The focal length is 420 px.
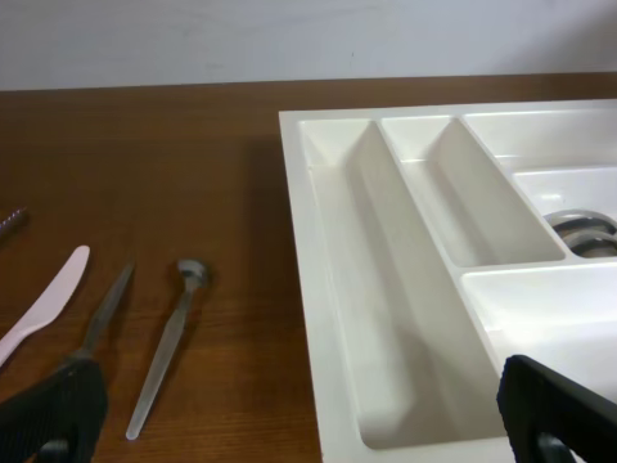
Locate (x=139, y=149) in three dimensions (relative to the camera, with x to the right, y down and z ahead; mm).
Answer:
(-183, -88, 450)

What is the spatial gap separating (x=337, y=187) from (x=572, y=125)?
25.6 centimetres

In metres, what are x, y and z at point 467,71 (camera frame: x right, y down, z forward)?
(0.234, -0.237, 0.615)

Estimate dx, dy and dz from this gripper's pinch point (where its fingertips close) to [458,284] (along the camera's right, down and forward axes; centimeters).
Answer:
(8.9, -0.3, 14.9)

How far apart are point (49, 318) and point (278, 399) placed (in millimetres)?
168

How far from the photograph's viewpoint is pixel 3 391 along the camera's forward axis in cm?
24.3

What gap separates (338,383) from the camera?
7.67 inches

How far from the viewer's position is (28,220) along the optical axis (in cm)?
36.1

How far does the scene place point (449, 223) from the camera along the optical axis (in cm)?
36.4

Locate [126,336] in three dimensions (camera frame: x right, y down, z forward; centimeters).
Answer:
(-12.0, 6.9, 27.3)

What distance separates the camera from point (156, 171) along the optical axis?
1.372ft

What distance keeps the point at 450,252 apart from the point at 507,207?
0.055m

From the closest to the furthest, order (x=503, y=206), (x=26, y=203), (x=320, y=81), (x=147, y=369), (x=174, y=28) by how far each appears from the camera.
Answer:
(x=147, y=369) → (x=503, y=206) → (x=26, y=203) → (x=174, y=28) → (x=320, y=81)

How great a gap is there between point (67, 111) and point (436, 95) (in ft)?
1.569

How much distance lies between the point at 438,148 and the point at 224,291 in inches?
10.19

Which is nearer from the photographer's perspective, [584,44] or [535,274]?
[535,274]

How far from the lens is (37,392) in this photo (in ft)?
0.243

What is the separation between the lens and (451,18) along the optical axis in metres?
0.563

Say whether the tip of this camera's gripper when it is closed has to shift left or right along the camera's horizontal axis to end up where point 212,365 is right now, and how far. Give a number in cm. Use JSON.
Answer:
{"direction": "left", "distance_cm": 5.8}

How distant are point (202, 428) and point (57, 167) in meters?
0.327

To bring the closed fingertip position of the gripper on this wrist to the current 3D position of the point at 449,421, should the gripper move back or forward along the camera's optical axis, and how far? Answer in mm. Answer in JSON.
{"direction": "forward", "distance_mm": 135}

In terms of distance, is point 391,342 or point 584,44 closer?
point 391,342

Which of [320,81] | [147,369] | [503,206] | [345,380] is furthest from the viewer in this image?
[320,81]

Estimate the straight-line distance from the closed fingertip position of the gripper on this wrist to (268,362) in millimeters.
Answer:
174

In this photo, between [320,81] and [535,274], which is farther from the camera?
[320,81]

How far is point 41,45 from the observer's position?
1.752 ft

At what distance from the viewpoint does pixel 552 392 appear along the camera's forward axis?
0.077 metres
